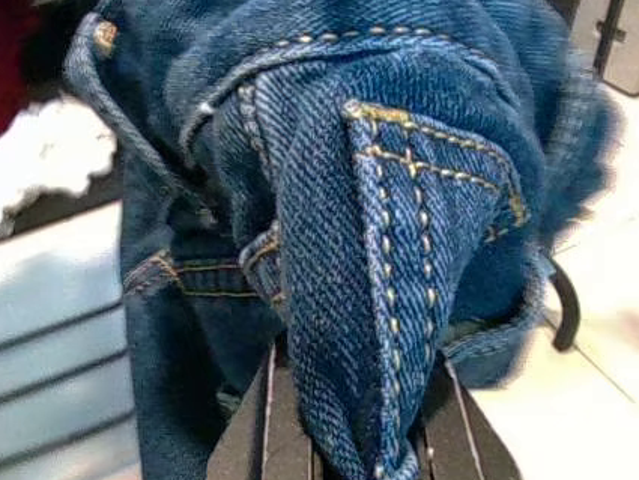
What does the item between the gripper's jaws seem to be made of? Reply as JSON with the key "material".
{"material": "denim"}
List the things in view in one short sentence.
There are blue jeans held by a dark gripper, a white fluffy-looking thing, a pale surface with dark lines, a curved black object and a light floor-like surface.
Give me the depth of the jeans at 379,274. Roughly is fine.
7 cm
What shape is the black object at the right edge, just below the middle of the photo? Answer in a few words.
Thin and curved, like a hook
